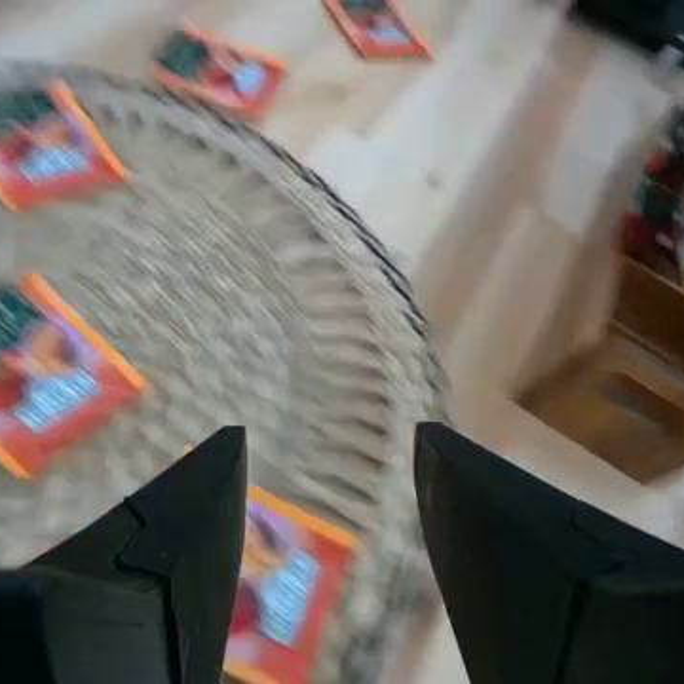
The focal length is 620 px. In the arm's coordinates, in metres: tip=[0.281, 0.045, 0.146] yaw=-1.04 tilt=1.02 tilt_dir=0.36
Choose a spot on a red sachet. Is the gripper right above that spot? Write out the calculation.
Red sachet: at (280, 574)
Where the gripper would land: (206, 630)
Offset right in the image ≈ 0.026 m
Offset up in the image ≈ 0.020 m
Image right, in the arm's axes = (cos(yaw), sin(yaw)) = (cos(-1.04), sin(-1.04)) = (0.506, -0.862)
Image up, in the arm's axes = (-sin(yaw), cos(yaw)) = (0.862, 0.506)
Move = offset right × image right + offset up × image up = 0.026 × (0.506, -0.862) + 0.020 × (0.862, 0.506) = (0.030, -0.012) m
Goal = tip + move = (0.281, 0.045) + (0.030, -0.012) = (0.311, 0.033) m
Length of the move = √(0.030² + (-0.012)²) = 0.032 m
Lined up (within 0.02 m)? 0.032 ≥ 0.02, so no
